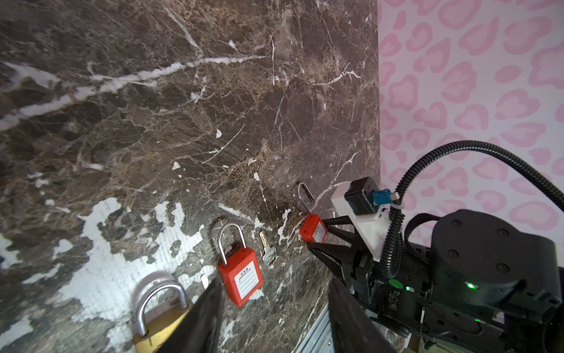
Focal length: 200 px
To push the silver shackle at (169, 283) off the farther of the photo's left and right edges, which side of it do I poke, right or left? left
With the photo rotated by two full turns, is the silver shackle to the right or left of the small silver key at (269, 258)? left
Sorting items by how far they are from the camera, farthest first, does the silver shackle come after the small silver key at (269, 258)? yes
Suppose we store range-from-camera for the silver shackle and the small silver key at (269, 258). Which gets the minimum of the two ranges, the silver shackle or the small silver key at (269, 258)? the silver shackle
